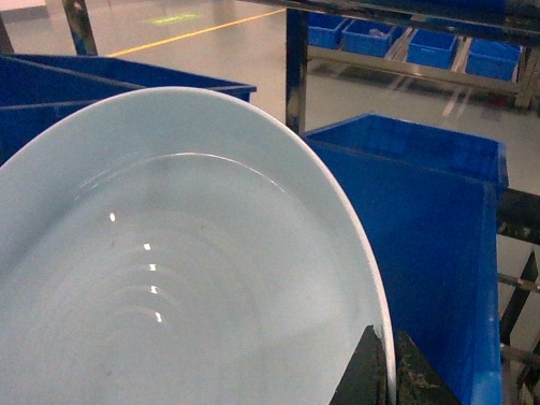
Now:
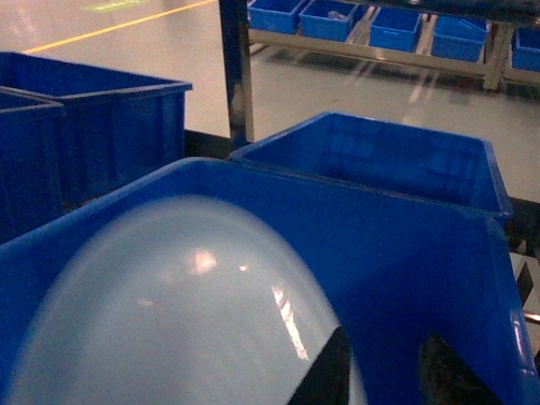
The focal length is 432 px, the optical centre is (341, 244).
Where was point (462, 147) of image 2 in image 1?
[480, 147]
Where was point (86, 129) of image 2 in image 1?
hidden
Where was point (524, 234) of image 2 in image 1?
[533, 224]
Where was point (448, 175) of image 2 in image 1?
[467, 170]
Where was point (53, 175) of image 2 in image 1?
hidden
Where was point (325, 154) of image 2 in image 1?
[364, 148]
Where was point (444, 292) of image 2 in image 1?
[452, 241]
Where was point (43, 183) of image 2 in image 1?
hidden
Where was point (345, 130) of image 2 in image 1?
[382, 129]
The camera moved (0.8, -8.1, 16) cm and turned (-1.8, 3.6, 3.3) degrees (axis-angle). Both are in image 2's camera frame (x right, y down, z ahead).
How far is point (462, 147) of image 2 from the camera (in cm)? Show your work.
In image 1: (480, 147)
Lens distortion: small
Corrected for the turn = (480, 147) rotated by (1.8, -3.6, -3.3) degrees = (445, 127)
Shift in y = 127 - 147 = -20 px
Pixels from centre = 127 - 244 = -117 px
Depth = (focal length * move down - pixels from centre * move ahead) / shift = (432 * (-8.1) - (-117) * 16) / (-20) = (-3499.2 - (-1872)) / (-20) = -1627.2 / (-20) = 81.4 cm
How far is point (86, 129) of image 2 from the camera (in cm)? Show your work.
In image 1: hidden, so can't triangulate
Depth ~ 69.5 cm
